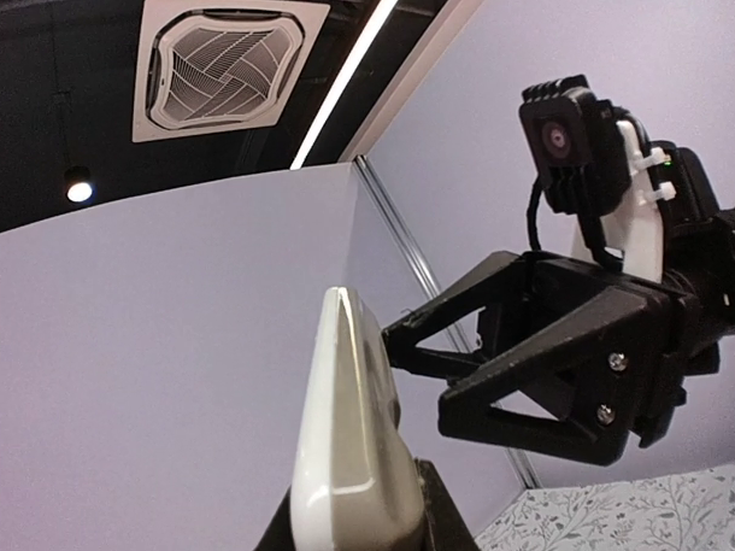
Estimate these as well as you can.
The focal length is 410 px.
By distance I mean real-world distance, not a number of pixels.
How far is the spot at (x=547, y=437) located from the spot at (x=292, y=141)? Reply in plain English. About 3.187 metres apart.
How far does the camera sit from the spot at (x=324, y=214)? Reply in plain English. It's about 0.963 metres away.
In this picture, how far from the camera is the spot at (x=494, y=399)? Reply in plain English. I'd estimate 0.117 metres.
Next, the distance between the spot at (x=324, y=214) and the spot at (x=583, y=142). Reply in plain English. It's about 0.860 metres.
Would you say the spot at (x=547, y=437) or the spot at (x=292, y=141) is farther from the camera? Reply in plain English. Farther: the spot at (x=292, y=141)
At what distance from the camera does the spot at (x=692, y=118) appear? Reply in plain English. It's about 0.445 metres away.
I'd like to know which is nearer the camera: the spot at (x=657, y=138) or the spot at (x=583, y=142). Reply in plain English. Going with the spot at (x=583, y=142).
